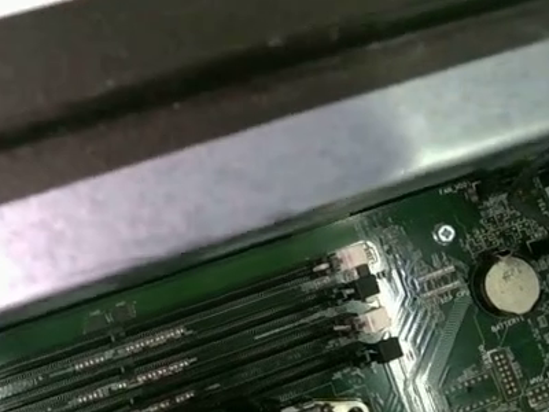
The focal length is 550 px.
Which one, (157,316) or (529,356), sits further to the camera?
(529,356)

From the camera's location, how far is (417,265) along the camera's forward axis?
19.5cm

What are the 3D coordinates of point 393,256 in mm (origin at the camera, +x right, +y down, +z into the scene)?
(41, 17, 194)

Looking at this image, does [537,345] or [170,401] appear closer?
[170,401]

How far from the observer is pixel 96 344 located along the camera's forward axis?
0.557ft

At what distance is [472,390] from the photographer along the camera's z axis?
190 millimetres

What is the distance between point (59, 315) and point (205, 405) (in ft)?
0.181

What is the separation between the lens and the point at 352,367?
0.601 feet

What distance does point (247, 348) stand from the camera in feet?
0.583

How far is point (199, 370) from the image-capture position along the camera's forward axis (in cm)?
17.4

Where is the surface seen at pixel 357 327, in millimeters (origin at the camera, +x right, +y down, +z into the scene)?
(28, 41, 186)

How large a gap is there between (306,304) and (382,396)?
0.040 m

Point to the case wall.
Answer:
(199,168)

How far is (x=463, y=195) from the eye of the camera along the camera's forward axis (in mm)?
203

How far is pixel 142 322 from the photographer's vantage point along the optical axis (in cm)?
17.4

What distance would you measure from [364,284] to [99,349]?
0.292 feet
